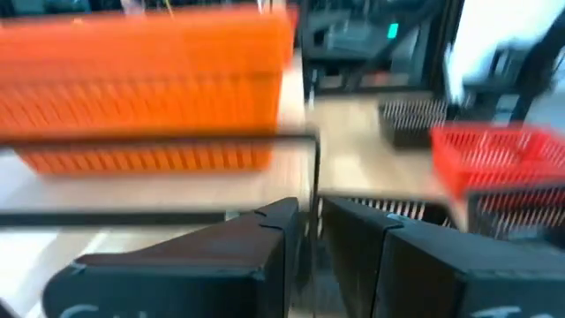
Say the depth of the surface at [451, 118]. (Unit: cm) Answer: 54.1 centimetres
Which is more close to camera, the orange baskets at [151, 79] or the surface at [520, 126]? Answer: the orange baskets at [151, 79]
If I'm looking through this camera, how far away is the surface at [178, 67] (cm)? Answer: 11.5 centimetres
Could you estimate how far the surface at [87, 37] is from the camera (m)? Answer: 0.108 metres
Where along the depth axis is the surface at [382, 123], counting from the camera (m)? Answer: 0.535 metres
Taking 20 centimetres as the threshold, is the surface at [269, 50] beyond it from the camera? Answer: no
